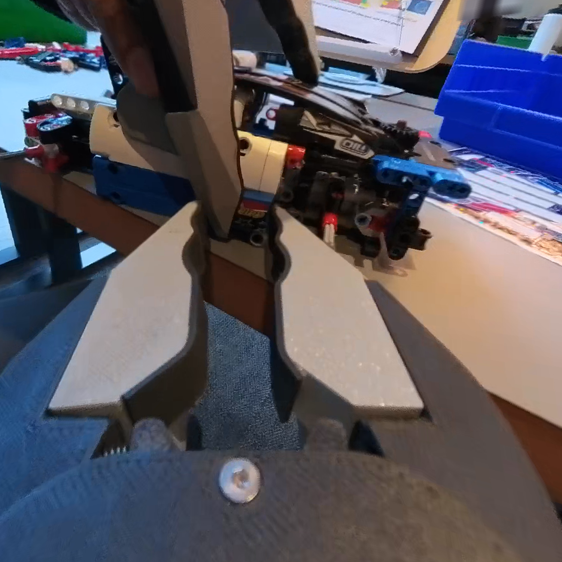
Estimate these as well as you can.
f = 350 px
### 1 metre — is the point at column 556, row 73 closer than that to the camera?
Yes.

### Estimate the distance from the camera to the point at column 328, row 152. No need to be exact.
0.16 metres.

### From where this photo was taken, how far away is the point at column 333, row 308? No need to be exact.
0.09 metres.

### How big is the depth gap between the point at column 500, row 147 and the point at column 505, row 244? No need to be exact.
0.16 metres.

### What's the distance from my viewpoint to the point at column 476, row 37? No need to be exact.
1.62 metres.

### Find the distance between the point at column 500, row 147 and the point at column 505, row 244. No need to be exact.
0.22 metres.

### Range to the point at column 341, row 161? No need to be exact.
0.15 metres.

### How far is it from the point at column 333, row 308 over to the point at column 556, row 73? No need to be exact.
0.68 metres.

